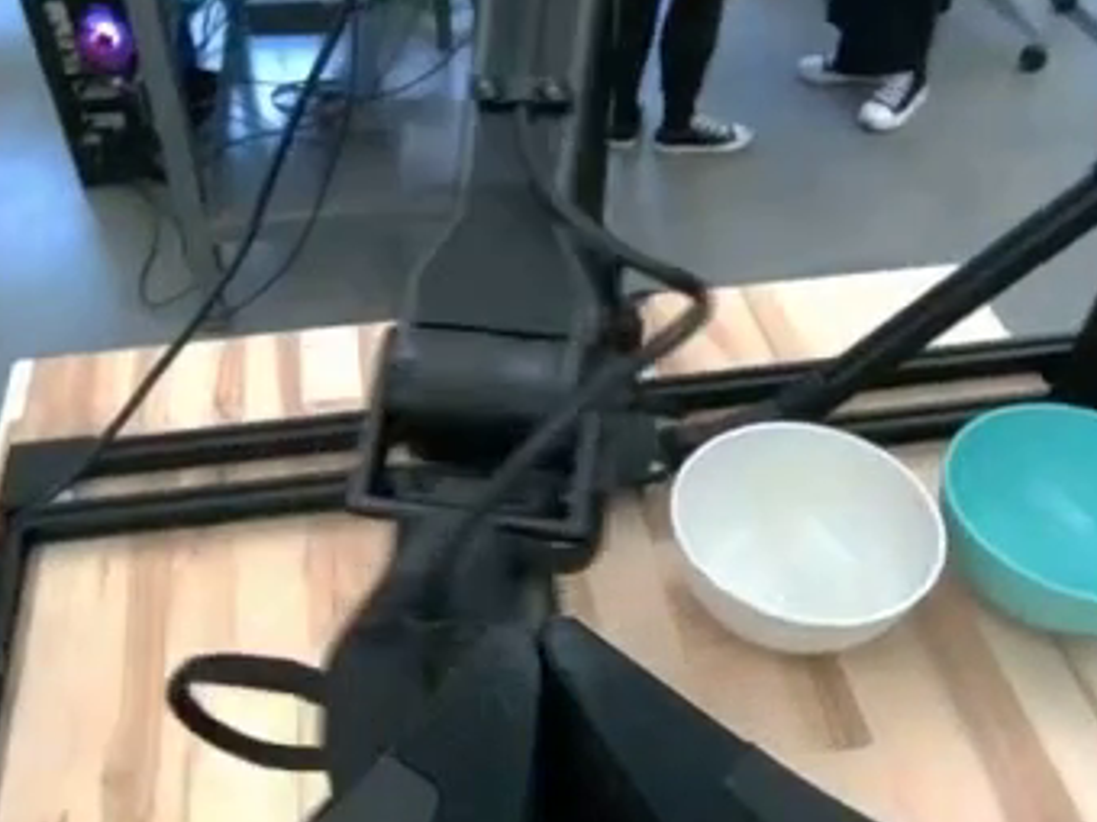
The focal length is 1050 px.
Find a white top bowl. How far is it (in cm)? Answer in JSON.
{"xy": [805, 517], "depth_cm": 64.1}
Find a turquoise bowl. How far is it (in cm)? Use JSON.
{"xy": [1085, 510], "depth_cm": 63.8}
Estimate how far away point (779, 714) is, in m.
0.589
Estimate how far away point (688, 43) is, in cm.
241.7
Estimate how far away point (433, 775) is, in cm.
7.0
